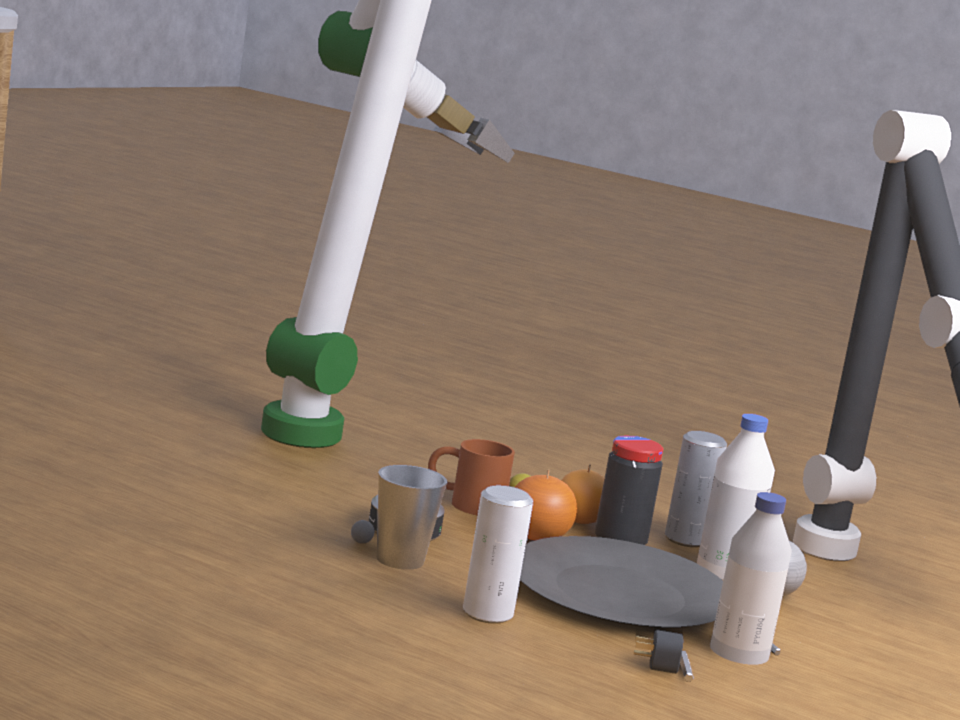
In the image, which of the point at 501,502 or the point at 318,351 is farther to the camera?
the point at 318,351

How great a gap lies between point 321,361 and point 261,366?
1.299 feet

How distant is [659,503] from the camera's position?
2.234 metres

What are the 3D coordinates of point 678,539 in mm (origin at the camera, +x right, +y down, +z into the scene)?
(240, 217, 2084)

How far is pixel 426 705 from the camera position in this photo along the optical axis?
1561 millimetres

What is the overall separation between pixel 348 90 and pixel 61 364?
3.511m

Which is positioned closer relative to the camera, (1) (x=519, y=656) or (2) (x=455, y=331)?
(1) (x=519, y=656)

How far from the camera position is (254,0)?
5946 mm

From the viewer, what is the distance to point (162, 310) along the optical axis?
9.209 feet

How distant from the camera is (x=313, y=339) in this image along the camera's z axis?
2.208 meters

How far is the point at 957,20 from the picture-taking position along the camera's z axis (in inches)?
188.63

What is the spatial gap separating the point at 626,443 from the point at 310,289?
473 millimetres

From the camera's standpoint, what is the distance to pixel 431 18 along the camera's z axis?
561.2cm

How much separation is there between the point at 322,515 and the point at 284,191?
218.9cm

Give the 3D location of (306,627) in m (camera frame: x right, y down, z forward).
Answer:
(-0.170, 0.262, 1.686)

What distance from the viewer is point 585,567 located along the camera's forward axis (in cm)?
195.4

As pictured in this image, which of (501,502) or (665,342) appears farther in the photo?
(665,342)

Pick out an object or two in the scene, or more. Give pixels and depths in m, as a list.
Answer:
- plug (662, 650): 1.700 m
- cup (407, 514): 1.849 m
